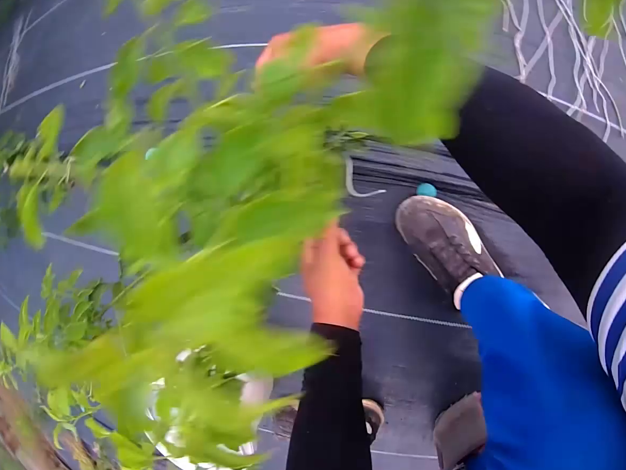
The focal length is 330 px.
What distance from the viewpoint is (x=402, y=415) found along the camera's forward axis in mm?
621

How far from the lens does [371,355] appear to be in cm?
61.1

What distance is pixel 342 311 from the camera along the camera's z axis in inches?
13.76

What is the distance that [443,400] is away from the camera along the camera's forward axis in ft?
2.00

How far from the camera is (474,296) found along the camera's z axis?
29.2 centimetres

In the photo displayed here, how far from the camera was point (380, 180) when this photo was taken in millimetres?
507

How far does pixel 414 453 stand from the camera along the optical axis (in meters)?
0.64

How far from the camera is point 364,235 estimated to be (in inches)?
23.68
